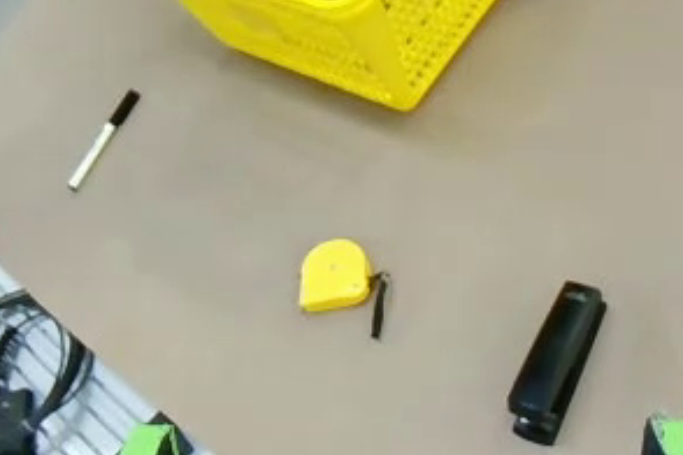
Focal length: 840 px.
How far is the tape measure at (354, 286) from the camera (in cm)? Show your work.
Actual size ≈ 7.5 cm
Opposite edges: (302, 265), (384, 298)
Size in pixels = √((384 - 302)² + (298 - 265)²) = 88 px
Distance from the camera = focal length × actual size / size in pixels = 840 × 7.5 / 88 = 71.6 cm
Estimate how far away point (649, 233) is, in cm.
65.6
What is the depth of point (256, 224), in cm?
78.9
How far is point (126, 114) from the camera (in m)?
0.939
